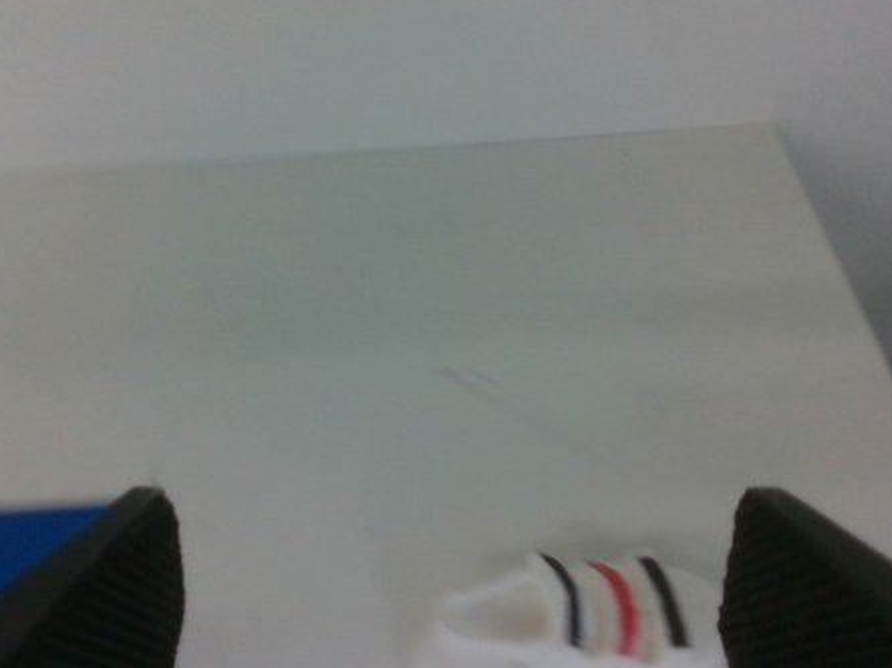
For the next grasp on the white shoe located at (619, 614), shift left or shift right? right
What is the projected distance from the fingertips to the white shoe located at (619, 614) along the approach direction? 8.6 in
